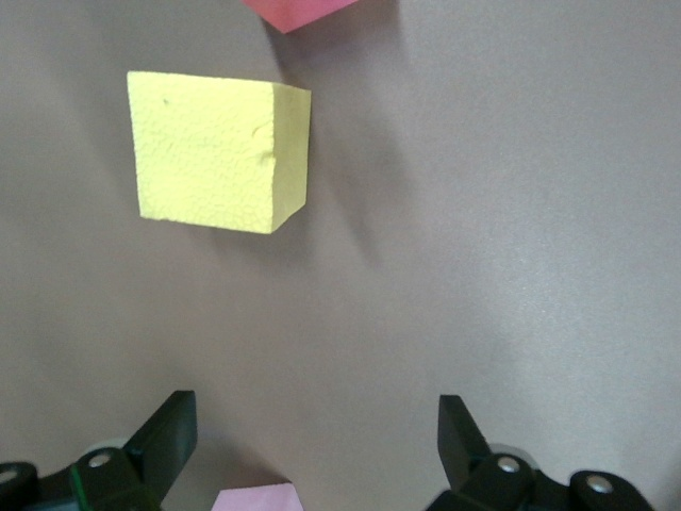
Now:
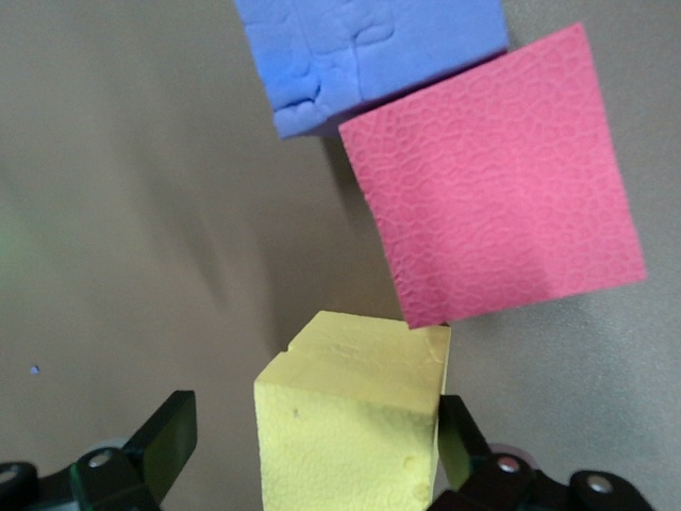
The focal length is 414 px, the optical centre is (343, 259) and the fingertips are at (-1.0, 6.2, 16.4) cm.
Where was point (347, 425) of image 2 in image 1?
[209, 107]
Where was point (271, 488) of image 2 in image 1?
[147, 187]
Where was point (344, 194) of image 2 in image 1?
out of view
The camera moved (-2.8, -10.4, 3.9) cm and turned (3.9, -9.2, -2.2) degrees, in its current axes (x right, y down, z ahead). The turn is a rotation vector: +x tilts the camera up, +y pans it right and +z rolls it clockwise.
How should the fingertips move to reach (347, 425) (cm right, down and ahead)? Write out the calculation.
In image 1: (209, 107)
Lens distortion: small
Corrected for the turn = (209, 107) rotated by (-3.9, 9.2, 2.2) degrees = (286, 140)
Parallax in y = 140 − 425 = -285 px
Pixels from centre = 140 − 259 = -119 px
Depth = (focal length × move down − pixels from centre × move ahead) / parallax = (414 × (-10.4) − (-119) × 3.9) / (-285) = (-4305.6 − (-464.1)) / (-285) = -3841.5 / (-285) = 13.5 cm
Right of the camera = (x − centre x) × depth / focal length = (347 − 343) × 13.5 / 414 = 0.1 cm
Down from the camera = (y − centre y) × depth / focal length = (425 − 259) × 13.5 / 414 = 5.4 cm
From the fingertips = (right, down, depth) − fingertips = (0.1, 5.4, 13.5) − (-1.0, 6.2, 16.4) = (1.1, -0.8, -2.9) cm
Between the fingers? maybe
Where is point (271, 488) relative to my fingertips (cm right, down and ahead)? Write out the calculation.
In image 1: (147, 187)
Lens distortion: small
Corrected for the turn = (147, 187) rotated by (-3.9, 9.2, 2.2) degrees = (227, 213)
Parallax in y = 213 − 488 = -275 px
Pixels from centre = 213 − 259 = -46 px
Depth = (focal length × move down − pixels from centre × move ahead) / parallax = (414 × (-10.4) − (-46) × 3.9) / (-275) = (-4305.6 − (-179.4)) / (-275) = -4126.2 / (-275) = 15.0 cm
Right of the camera = (x − centre x) × depth / focal length = (271 − 343) × 15.0 / 414 = -2.6 cm
Down from the camera = (y − centre y) × depth / focal length = (488 − 259) × 15.0 / 414 = 8.3 cm
From the fingertips = (right, down, depth) − fingertips = (-2.6, 8.3, 15.0) − (-1.0, 6.2, 16.4) = (-1.6, 2.1, -1.4) cm
Between the fingers? no
